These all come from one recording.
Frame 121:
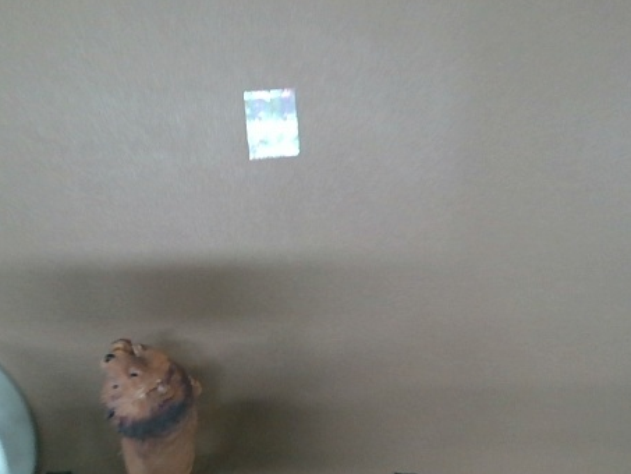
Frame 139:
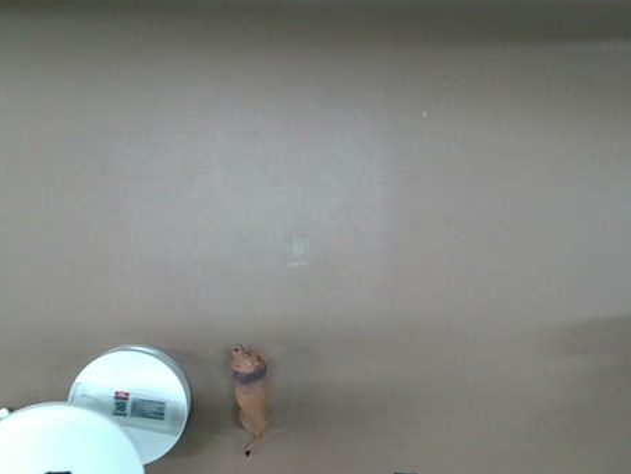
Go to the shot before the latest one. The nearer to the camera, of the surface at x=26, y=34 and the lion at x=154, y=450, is the lion at x=154, y=450.
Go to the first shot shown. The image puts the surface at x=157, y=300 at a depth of 0.250 meters.
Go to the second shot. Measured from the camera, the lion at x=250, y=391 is 0.501 meters away.
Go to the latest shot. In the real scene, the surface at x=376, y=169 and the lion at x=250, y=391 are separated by 0.260 meters, point to point.
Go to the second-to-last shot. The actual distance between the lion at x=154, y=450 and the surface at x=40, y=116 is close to 0.154 meters.
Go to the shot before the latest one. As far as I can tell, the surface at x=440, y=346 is 0.278 meters from the camera.
